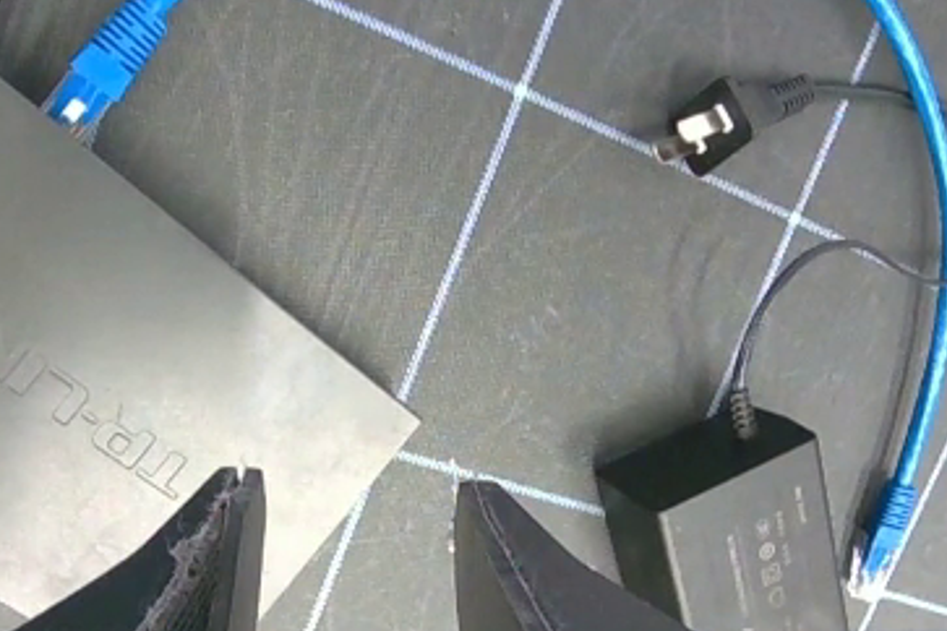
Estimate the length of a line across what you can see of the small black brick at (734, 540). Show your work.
Physical span ≈ 6.5 cm
Edges: (618, 564), (830, 522)
Span in pixels = √((830 - 618)² + (564 - 522)²) = 216 px
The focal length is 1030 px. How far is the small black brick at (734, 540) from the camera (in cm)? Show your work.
Depth = focal length · physical span / span in pixels = 1030 · 6.5 / 216 = 31.0 cm
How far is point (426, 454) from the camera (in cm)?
30.3
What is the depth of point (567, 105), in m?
0.289
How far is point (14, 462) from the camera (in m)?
0.241
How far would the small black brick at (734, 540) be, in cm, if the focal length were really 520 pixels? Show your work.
Depth = focal length · physical span / span in pixels = 520 · 6.5 / 216 = 15.6 cm
